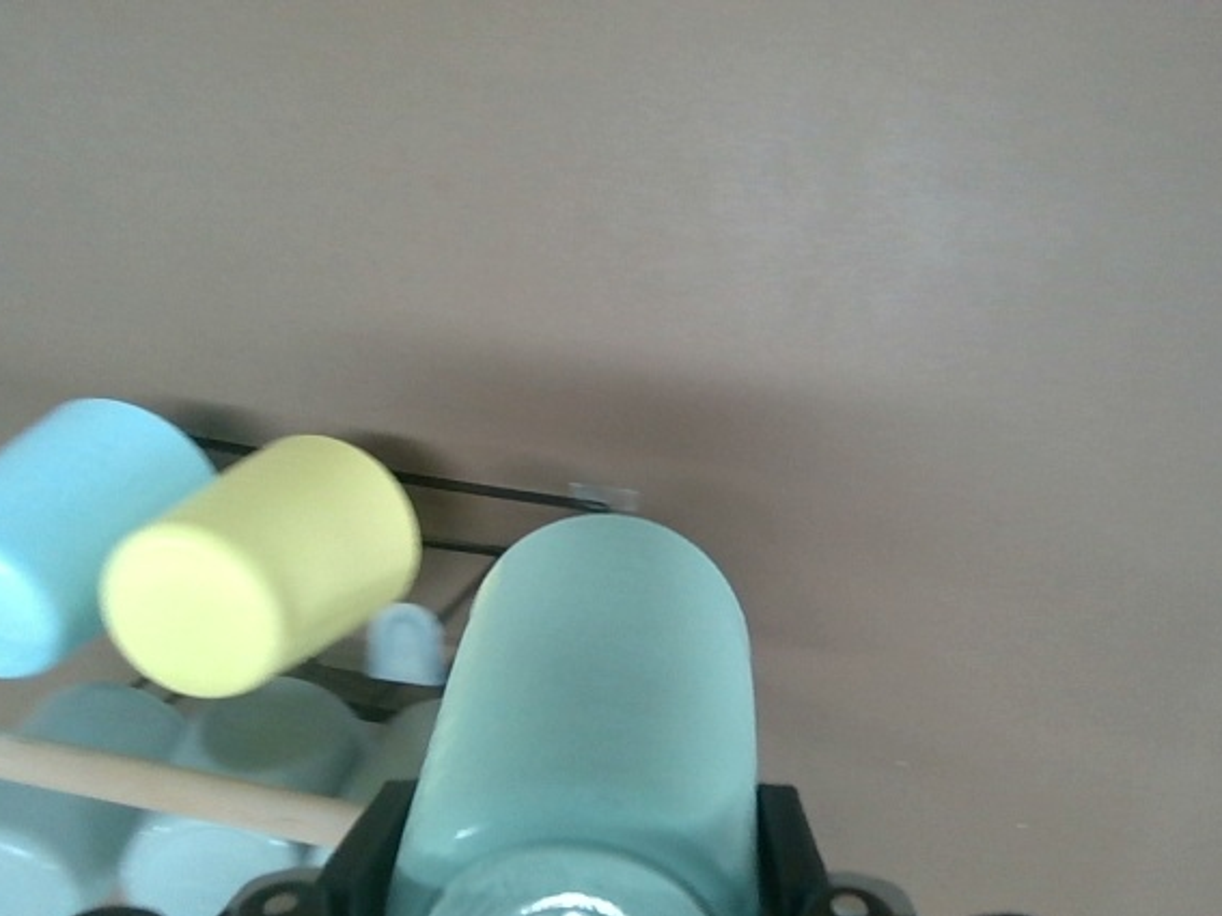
1. Does the yellow cup fit in 40 millimeters of space side to side?
No.
2. Estimate depth: the yellow cup. Measure in millimetres. Tell me briefly.
About 252 millimeters from the camera.
3. I need the length of the yellow cup. Measure in millimetres. Tell me briefly.
Around 104 millimeters long.
